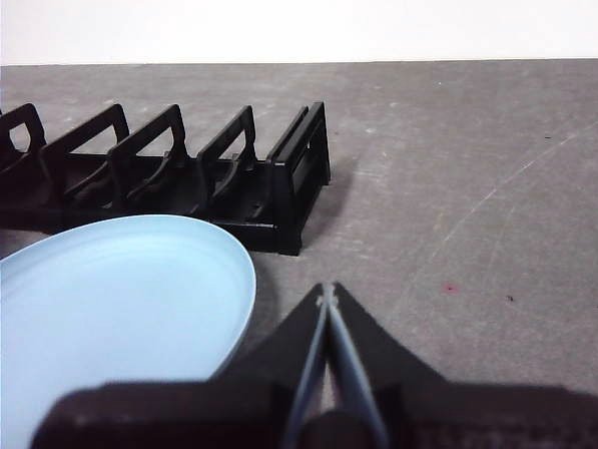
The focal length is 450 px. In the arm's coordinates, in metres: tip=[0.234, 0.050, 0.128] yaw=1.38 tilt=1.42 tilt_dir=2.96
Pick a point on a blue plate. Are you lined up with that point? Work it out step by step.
Blue plate: pixel (111, 319)
Where the gripper would land if lowered straight down: below the image
Error right in the image ≈ -0.149 m
Error up in the image ≈ 0.132 m
Image right, in the arm's axes = (cos(yaw), sin(yaw)) = (cos(1.38), sin(1.38)) = (0.190, 0.982)
Image up, in the arm's axes = (-sin(yaw), cos(yaw)) = (-0.982, 0.190)
Move = error right * image right + error up * image up = -0.149 * (0.190, 0.982) + 0.132 * (-0.982, 0.190) = (-0.158, -0.121) m
Goal = tip + move = (0.234, 0.050) + (-0.158, -0.121) = (0.076, -0.071) m
Distance to move = sqrt((-0.158)^2 + (-0.121)^2) = 0.199 m
Lined up (within 0.02 m)? 0.199 >= 0.02, so no
